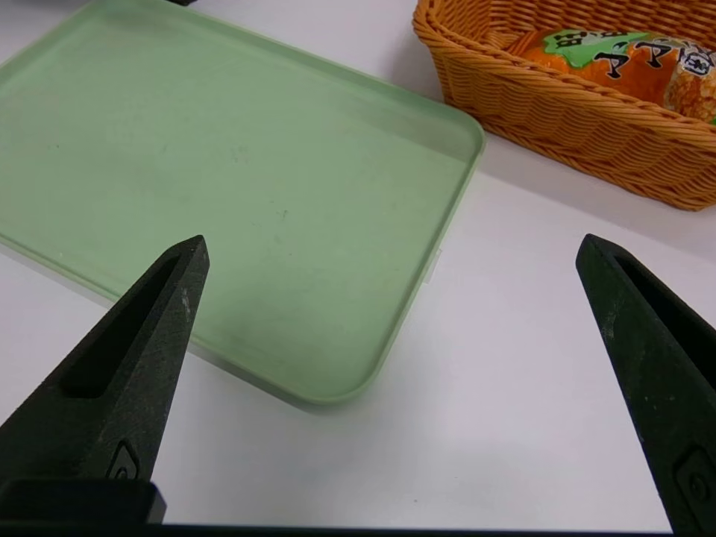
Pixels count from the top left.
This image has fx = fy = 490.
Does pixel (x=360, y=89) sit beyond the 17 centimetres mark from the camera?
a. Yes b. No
a.
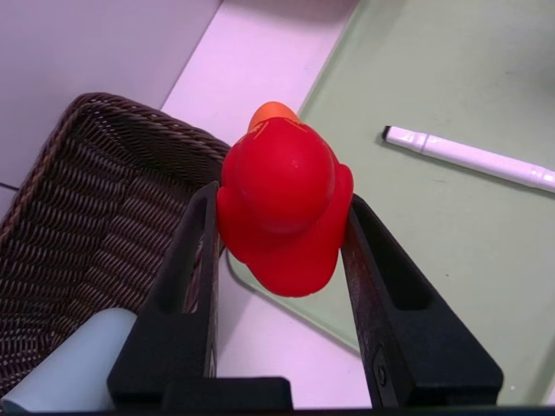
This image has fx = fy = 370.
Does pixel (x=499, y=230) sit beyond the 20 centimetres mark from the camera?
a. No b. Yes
b.
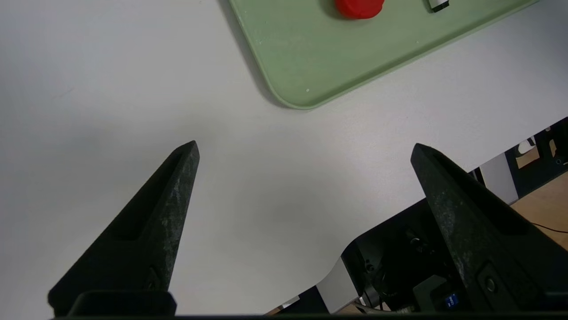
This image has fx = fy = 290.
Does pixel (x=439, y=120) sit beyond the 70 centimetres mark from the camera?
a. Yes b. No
b.
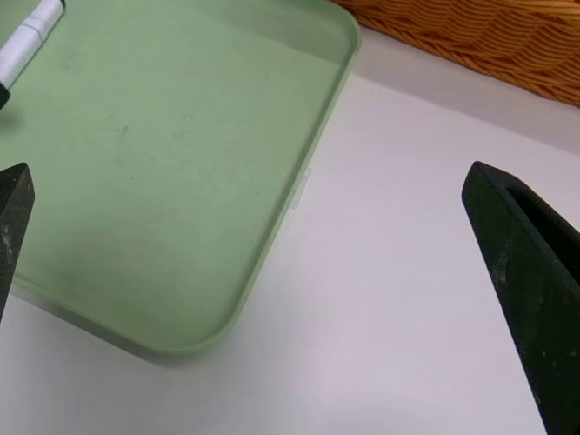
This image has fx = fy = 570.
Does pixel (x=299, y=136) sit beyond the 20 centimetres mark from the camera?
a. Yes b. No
a.
